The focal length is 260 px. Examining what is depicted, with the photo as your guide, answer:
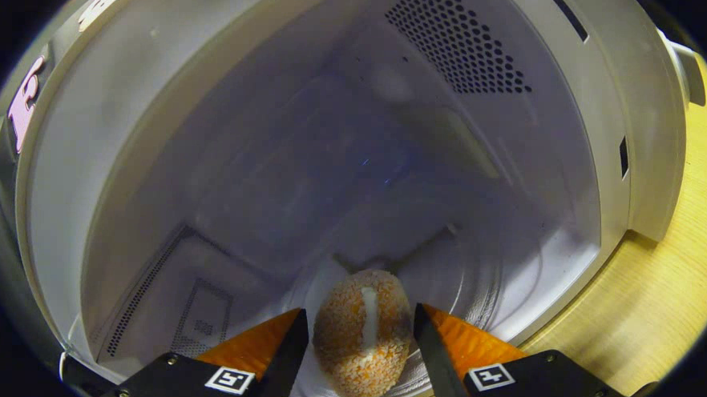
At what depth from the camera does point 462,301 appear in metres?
0.142

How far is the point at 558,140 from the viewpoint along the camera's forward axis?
76 mm

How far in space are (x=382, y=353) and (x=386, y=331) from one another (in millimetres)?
13

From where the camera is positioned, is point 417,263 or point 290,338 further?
point 417,263

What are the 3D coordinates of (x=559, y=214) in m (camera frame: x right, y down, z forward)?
(0.119, 0.010, 0.113)

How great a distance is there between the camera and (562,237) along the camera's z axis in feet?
0.379

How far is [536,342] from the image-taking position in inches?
4.46

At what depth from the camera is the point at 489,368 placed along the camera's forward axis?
5.8cm

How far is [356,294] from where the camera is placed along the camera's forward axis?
120 millimetres

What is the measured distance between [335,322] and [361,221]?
0.164m

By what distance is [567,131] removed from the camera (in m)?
0.067

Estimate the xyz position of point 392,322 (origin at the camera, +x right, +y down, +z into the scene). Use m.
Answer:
(0.019, 0.070, 0.114)

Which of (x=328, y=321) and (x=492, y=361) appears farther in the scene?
(x=328, y=321)

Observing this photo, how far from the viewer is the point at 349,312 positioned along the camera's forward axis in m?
0.115

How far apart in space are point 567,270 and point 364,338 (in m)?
0.119

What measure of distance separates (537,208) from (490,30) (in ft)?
0.414

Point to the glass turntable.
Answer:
[470, 294]

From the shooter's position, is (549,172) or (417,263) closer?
(549,172)
